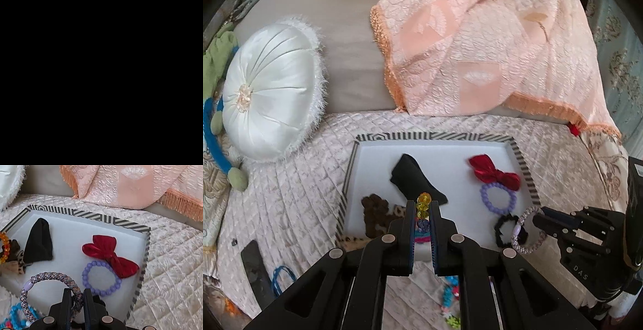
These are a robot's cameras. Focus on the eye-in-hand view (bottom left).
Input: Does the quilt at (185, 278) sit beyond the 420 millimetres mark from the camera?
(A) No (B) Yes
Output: (A)
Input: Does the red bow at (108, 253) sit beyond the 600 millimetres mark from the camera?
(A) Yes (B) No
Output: (B)
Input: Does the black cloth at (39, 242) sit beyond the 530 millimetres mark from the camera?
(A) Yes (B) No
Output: (B)
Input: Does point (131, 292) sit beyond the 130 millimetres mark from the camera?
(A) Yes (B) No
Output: (A)
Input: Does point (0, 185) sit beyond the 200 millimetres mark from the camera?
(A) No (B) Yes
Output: (B)
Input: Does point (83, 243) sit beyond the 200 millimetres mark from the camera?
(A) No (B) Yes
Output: (B)
